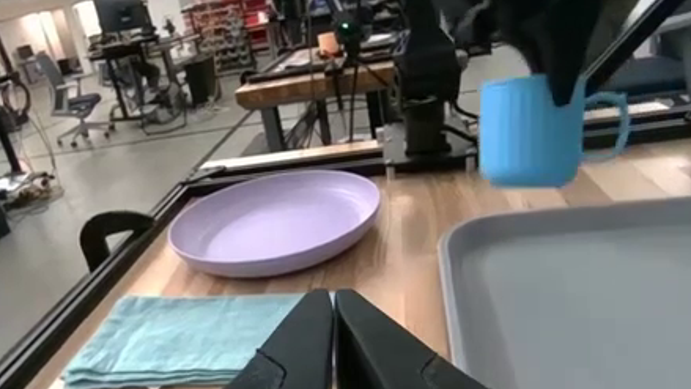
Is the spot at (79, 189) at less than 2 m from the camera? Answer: no
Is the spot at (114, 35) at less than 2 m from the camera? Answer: no
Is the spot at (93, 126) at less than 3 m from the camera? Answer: no
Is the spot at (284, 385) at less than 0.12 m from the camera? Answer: yes
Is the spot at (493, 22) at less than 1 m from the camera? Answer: yes
